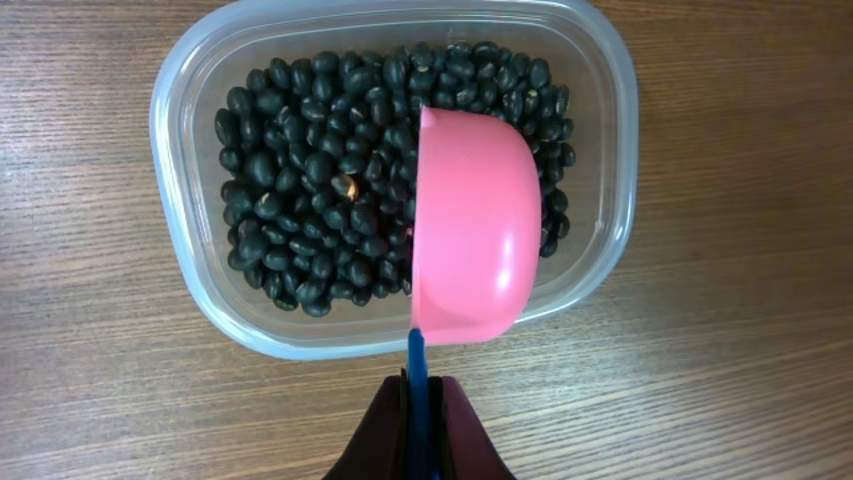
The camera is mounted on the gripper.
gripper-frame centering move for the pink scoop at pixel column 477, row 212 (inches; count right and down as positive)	[0.6, -1.2]
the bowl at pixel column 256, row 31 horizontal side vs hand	left
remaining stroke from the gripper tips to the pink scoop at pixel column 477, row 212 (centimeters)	3.4
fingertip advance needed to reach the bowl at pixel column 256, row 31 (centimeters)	6.8
